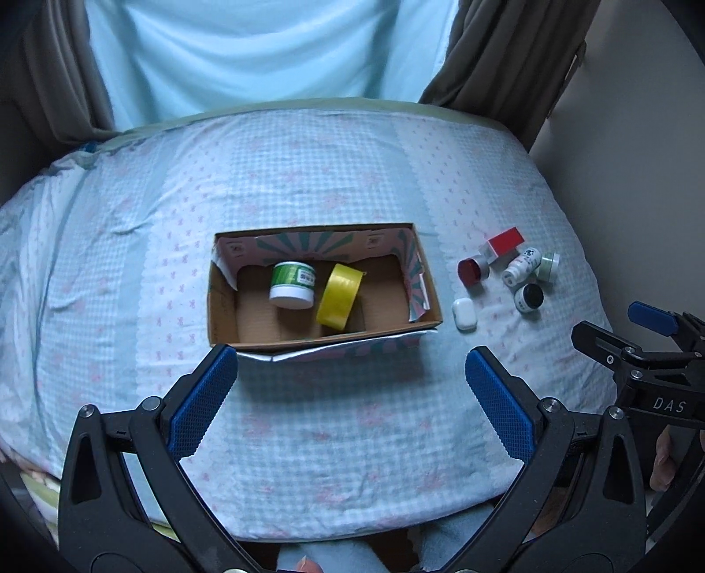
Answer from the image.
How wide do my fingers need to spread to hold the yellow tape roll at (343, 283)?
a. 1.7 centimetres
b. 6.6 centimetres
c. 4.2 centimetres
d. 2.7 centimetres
c.
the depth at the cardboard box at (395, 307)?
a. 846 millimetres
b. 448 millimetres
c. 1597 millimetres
b.
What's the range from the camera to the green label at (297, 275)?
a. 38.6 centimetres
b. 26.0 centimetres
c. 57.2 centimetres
a.
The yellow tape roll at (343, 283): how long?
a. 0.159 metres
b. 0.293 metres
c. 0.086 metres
c.
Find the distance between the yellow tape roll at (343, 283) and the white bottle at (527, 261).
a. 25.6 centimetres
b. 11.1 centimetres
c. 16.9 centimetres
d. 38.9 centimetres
d.
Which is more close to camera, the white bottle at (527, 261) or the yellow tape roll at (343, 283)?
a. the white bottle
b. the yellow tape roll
b.
